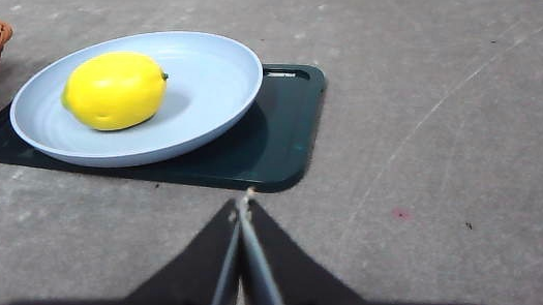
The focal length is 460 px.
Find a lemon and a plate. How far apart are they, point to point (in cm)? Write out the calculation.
Lemon: at (114, 91), depth ≈ 33.6 cm
Plate: at (215, 72), depth ≈ 41.7 cm
Offset across the image ≈ 7.2 cm
Depth offset = 41.7 - 33.6 = 8.1 cm
Distance = sqrt(offset across the image^2 + depth offset^2) = sqrt(7.2^2 + 8.1^2) = 10.8 cm
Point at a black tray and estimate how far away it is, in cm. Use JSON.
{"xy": [264, 153], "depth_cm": 33.4}
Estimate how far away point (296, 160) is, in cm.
32.1
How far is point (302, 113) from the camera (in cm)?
37.0
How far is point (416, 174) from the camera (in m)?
0.310
